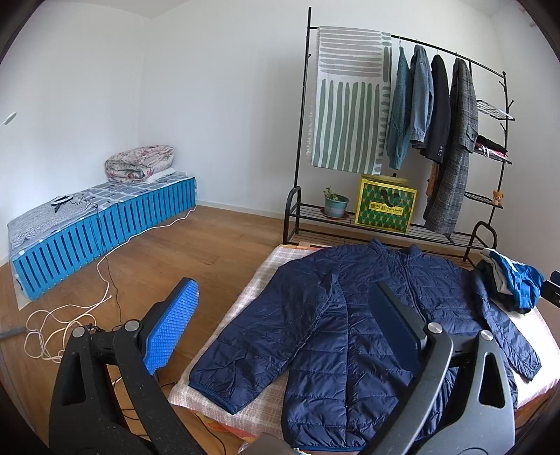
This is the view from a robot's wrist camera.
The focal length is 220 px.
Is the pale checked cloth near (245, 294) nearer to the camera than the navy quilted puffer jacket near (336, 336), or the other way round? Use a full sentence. Comparing how far the navy quilted puffer jacket near (336, 336) and the pale checked cloth near (245, 294) are from the camera, the nearer is the navy quilted puffer jacket.
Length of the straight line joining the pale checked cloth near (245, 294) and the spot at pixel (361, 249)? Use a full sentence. Between the pale checked cloth near (245, 294) and the spot at pixel (361, 249), the distance is 0.45 m.
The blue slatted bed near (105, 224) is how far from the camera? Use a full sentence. The distance from the camera to the blue slatted bed near (105, 224) is 1.11 m.
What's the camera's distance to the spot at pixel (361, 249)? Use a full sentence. The camera is separated from the spot at pixel (361, 249) by 0.75 m.
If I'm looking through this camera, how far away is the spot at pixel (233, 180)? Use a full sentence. Measured from the camera, the spot at pixel (233, 180) is 1.90 m away.
